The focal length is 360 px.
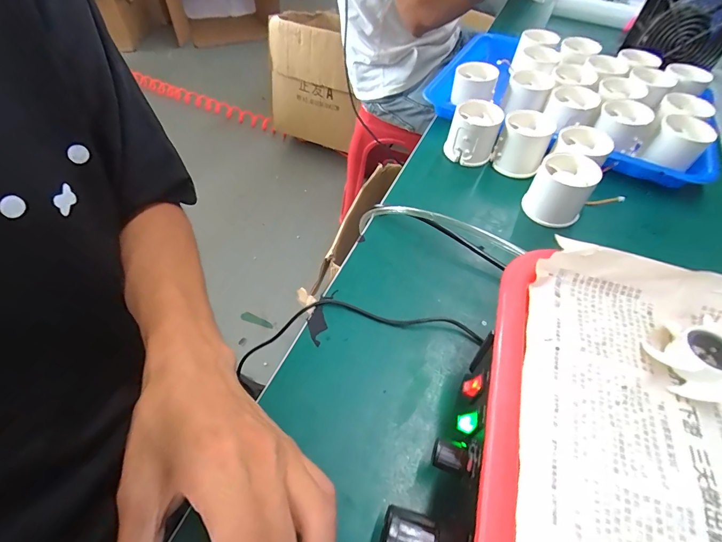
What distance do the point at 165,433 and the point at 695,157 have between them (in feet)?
1.760

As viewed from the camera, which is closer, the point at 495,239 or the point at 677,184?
the point at 495,239

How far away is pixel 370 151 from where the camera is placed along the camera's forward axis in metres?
1.154

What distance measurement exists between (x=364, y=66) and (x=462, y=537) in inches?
38.41

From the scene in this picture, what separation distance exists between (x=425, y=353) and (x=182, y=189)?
26.5 centimetres

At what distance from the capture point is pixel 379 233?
1.171 feet

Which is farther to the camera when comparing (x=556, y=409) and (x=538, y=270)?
(x=538, y=270)

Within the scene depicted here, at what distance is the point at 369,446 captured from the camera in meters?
0.241

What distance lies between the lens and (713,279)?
0.658 ft

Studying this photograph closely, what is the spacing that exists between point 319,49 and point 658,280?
136.1 centimetres

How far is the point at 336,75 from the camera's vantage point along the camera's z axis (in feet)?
4.254

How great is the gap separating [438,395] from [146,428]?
0.183 meters

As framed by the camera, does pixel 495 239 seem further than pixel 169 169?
No

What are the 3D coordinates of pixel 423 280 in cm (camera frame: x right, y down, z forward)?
(5.5, 0.9, 32.2)

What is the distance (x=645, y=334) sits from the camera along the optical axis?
0.649 feet

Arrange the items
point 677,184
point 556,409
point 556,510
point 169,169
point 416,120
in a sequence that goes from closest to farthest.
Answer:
point 556,510 → point 556,409 → point 169,169 → point 677,184 → point 416,120

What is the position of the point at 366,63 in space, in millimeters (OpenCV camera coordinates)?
(14, -513, 896)

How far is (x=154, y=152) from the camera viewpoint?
302 millimetres

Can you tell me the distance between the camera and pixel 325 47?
1.259 metres

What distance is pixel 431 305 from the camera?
0.306m

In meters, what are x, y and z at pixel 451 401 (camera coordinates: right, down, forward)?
(0.065, 0.094, 0.261)

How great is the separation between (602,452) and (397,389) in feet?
0.428

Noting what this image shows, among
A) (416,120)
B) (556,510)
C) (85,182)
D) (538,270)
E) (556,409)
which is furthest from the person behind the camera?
(416,120)
